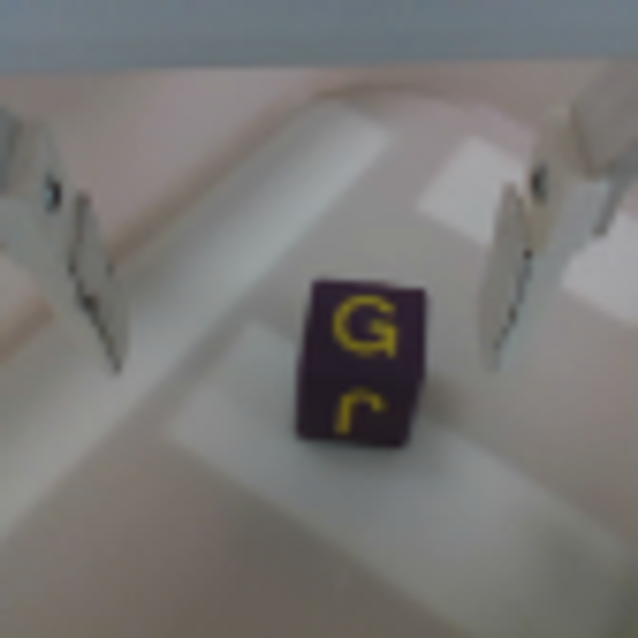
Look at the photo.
How far from the camera would you say the surface at 49,421 is? Roughly is fine. Answer in a sentence.

The surface at 49,421 appears at a camera distance of 0.24 m.

Which is nearer to us in this shot, the surface at 573,581 or the surface at 140,125? Answer in a sentence.

Between the surface at 573,581 and the surface at 140,125, the one that comes first in depth is the surface at 573,581.

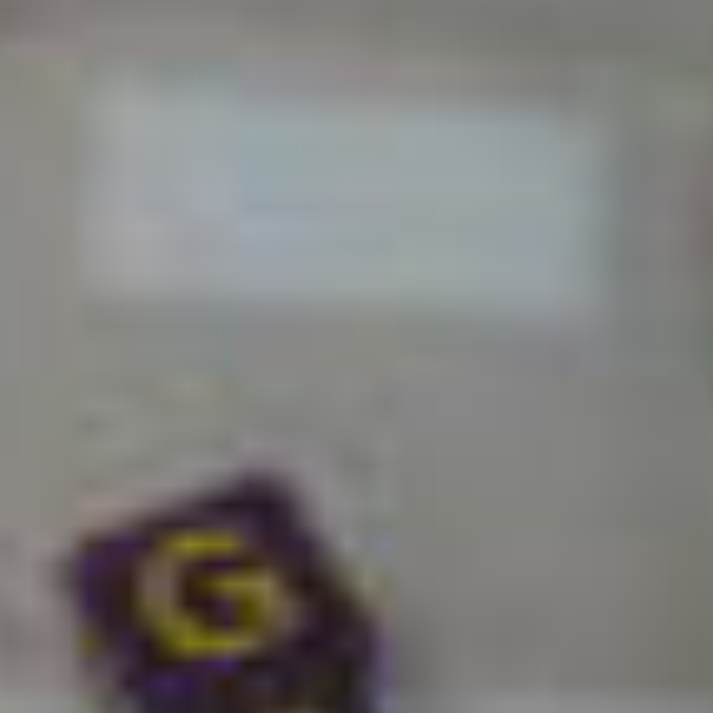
How far from the camera would you say the surface at 207,89 is? Roughly is fine. Answer in a sentence.

The surface at 207,89 appears at a camera distance of 0.40 m.

